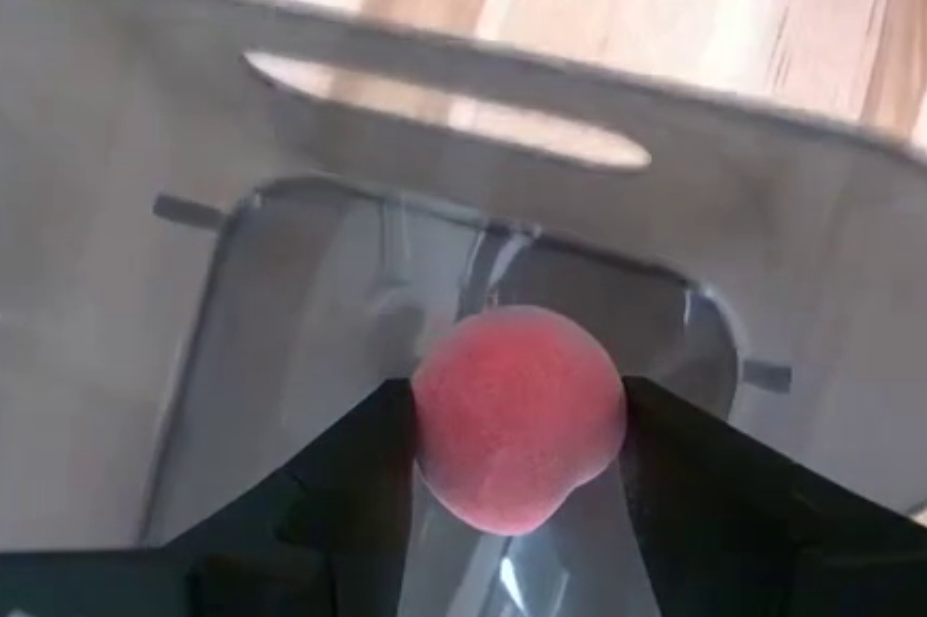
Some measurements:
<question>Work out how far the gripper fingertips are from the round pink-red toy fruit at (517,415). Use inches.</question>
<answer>0.5 inches</answer>
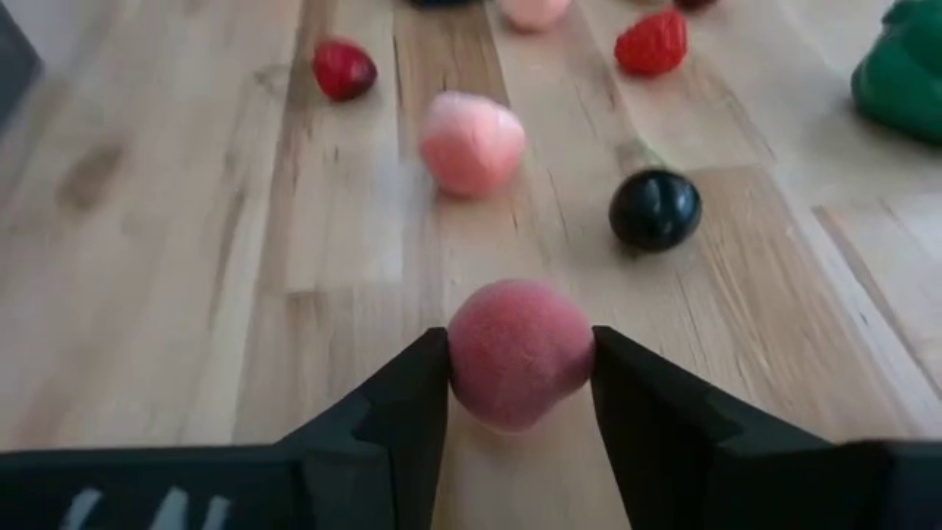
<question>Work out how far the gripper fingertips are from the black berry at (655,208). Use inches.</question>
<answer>2.2 inches</answer>
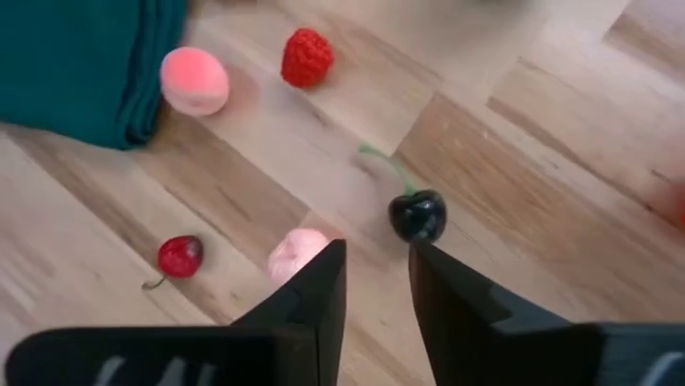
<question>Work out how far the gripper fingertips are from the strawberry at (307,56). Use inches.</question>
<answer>3.8 inches</answer>
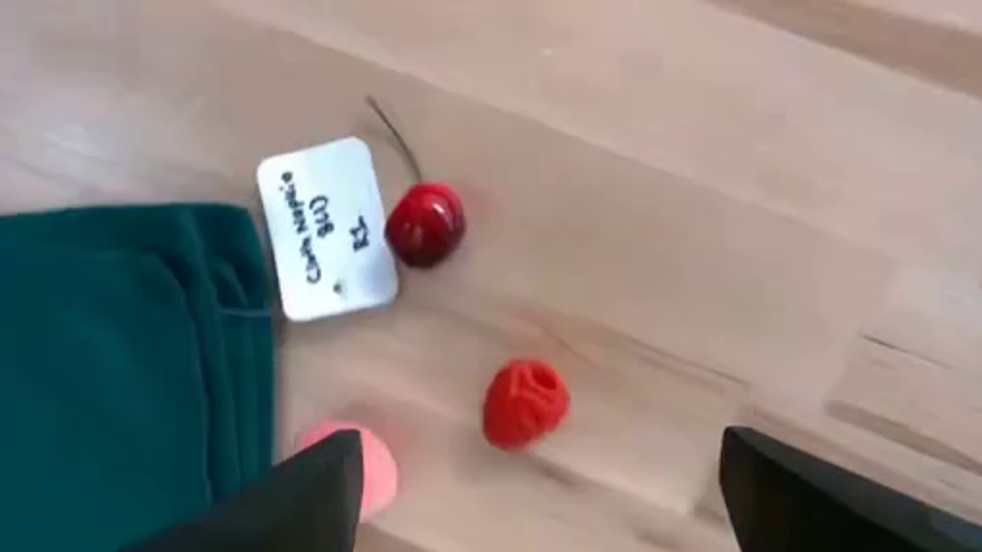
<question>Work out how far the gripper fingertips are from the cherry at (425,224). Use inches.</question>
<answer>3.2 inches</answer>
